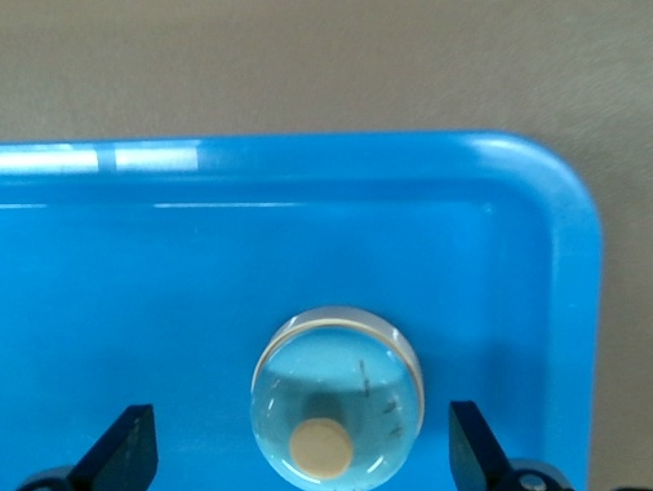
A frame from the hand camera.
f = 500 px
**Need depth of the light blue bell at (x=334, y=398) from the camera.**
15.8 cm.

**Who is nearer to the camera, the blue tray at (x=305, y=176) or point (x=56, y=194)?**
The blue tray at (x=305, y=176).

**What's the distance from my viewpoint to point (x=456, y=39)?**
16.9 cm.

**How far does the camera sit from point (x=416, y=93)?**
17.5 cm.

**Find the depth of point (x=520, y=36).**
16.6 cm.

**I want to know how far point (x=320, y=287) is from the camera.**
19.1 cm.

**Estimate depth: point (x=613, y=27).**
16.1 cm.

